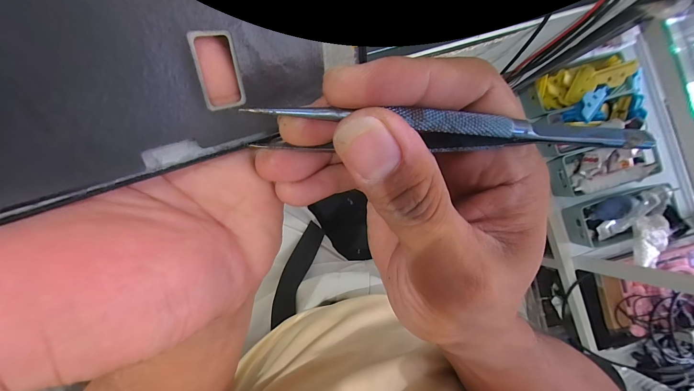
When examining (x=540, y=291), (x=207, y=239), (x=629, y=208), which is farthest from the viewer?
(x=540, y=291)

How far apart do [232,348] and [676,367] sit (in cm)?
106.9

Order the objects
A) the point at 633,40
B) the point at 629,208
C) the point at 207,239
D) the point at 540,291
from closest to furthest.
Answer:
the point at 207,239 < the point at 629,208 < the point at 633,40 < the point at 540,291

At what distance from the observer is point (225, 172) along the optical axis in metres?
0.096

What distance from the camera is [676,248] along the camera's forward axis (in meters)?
0.688

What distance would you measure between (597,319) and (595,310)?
0.025 m

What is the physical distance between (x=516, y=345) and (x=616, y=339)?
0.866 meters

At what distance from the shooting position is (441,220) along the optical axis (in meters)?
0.093

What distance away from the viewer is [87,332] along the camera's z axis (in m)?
0.062

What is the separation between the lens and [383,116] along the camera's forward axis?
0.079 metres

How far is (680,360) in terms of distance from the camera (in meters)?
0.717

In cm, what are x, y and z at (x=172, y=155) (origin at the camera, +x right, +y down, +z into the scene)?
(-4.8, -1.1, 8.4)

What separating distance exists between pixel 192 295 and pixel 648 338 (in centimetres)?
102.6

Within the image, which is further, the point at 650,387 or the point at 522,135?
the point at 650,387

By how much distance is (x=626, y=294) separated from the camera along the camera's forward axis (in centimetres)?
71.5

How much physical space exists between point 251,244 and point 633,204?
0.835 m

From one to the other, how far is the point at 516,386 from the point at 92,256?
222mm

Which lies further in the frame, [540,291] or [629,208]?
[540,291]

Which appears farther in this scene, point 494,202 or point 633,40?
point 633,40

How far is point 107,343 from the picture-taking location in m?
0.066

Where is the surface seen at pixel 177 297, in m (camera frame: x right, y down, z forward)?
(-0.044, 0.026, 0.078)

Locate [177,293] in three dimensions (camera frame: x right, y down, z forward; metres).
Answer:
(-0.044, 0.025, 0.078)

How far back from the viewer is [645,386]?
696mm
